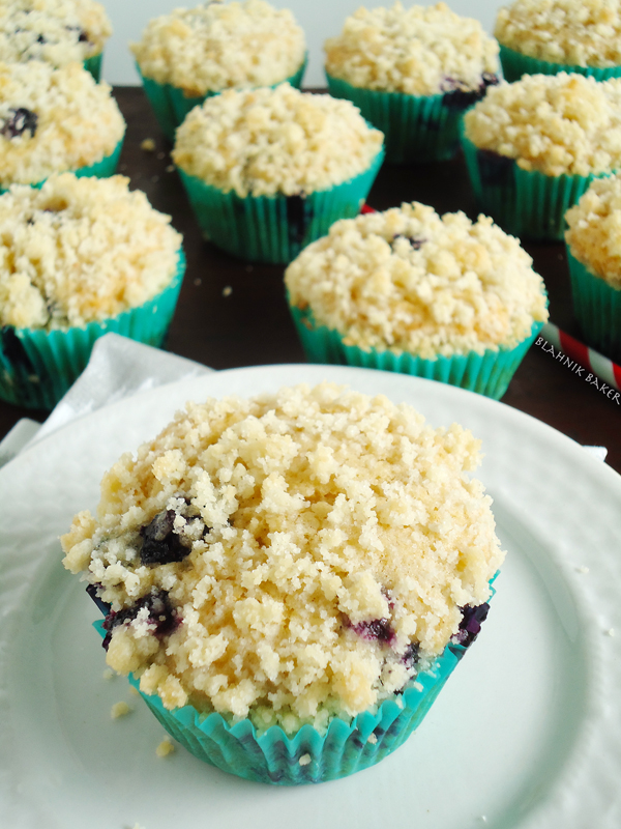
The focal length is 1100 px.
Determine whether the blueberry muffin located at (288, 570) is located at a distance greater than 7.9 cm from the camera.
Yes.

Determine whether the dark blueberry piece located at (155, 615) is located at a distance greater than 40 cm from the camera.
No.

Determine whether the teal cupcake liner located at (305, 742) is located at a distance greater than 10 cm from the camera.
Yes.

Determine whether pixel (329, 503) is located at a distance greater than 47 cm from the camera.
No.

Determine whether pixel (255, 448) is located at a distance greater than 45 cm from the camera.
No.

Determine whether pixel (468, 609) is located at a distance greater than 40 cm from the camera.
No.

